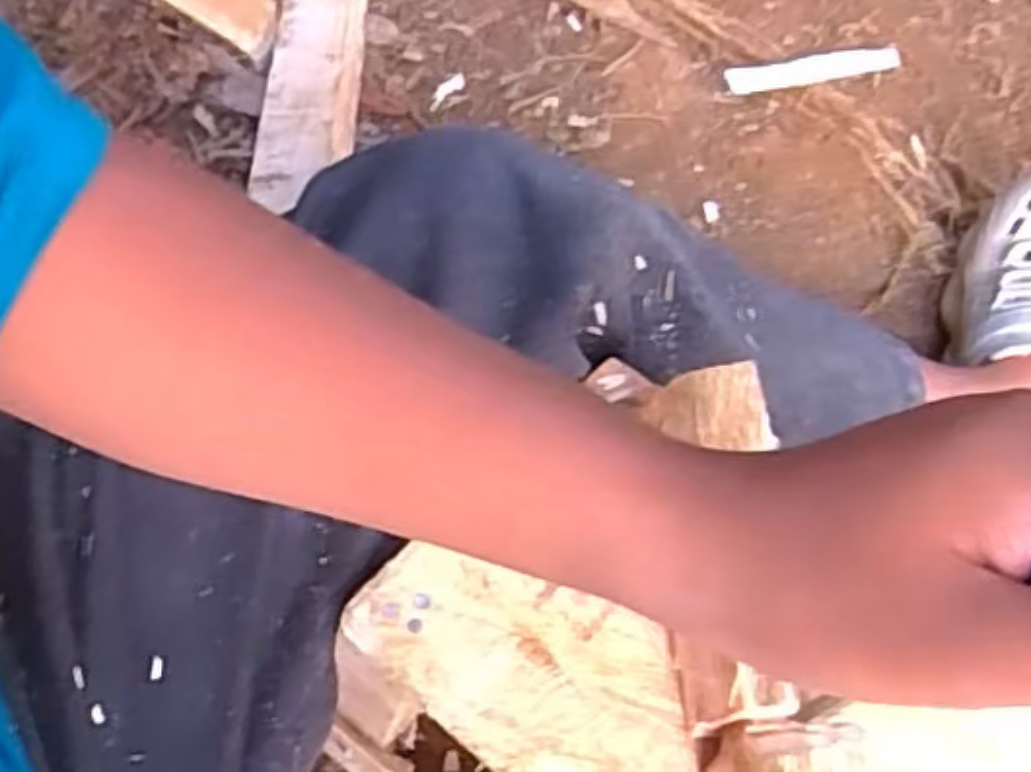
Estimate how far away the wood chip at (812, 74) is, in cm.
84.1
